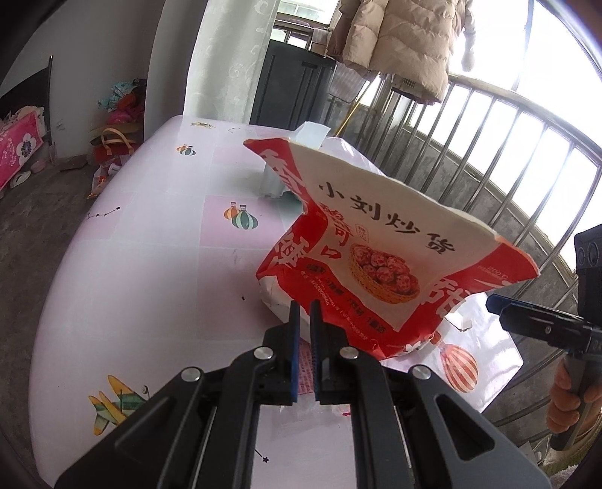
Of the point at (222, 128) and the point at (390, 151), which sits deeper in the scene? That would be the point at (390, 151).
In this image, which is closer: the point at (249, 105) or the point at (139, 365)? That would be the point at (139, 365).
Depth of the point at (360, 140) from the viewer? That's 1701 mm.
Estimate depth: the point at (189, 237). Roughly 223 mm from the viewpoint.
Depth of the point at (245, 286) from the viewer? I'd say 202 mm.
